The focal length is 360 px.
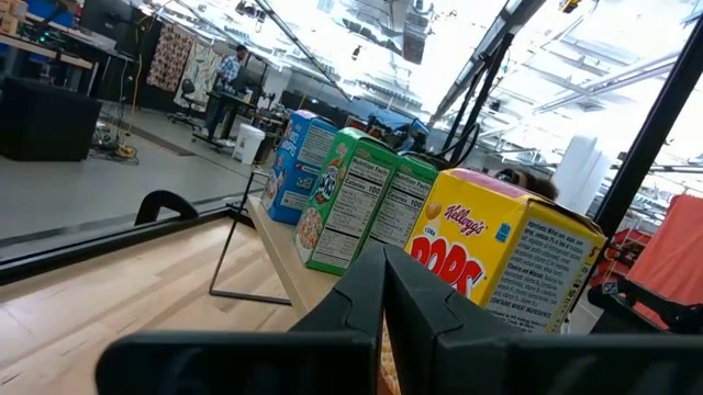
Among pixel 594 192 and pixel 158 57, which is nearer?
pixel 594 192

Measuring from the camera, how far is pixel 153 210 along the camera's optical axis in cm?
62.0

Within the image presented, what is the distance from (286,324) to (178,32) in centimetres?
561.6

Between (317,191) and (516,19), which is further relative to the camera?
(516,19)

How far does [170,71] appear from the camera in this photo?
16.438 feet

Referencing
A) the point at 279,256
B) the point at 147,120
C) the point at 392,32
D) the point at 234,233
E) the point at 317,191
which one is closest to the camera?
the point at 279,256

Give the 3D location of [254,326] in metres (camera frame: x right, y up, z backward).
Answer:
(-0.126, -0.160, -0.448)

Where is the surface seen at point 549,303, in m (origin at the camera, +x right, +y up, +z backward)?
(0.116, -0.061, -0.209)

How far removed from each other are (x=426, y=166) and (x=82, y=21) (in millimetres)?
4130

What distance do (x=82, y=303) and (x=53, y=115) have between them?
2.938 m

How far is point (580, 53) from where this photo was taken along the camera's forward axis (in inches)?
145.27

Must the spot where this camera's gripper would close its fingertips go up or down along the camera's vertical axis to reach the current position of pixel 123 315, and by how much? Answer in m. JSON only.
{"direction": "down", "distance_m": 0.105}

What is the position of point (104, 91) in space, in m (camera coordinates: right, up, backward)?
(-2.436, 1.064, -3.444)

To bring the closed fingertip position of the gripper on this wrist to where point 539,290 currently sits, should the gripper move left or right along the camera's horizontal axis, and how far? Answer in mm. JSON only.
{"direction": "right", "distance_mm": 98}

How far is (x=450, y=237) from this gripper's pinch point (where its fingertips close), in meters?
0.133

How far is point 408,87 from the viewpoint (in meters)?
4.838

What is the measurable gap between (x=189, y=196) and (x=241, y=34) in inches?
117.75

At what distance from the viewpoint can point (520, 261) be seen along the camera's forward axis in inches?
7.84

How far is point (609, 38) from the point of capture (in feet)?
10.877

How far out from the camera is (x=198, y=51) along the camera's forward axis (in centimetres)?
502.1

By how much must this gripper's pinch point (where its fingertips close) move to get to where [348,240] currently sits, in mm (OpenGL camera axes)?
(-15, -18, -215)

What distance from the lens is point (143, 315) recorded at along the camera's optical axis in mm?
390

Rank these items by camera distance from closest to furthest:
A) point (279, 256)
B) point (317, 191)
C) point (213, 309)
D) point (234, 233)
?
point (279, 256), point (317, 191), point (213, 309), point (234, 233)

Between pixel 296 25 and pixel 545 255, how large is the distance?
211.93 inches

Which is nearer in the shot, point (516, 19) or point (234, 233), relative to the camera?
point (234, 233)

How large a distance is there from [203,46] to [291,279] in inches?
221.25

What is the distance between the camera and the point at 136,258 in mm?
486
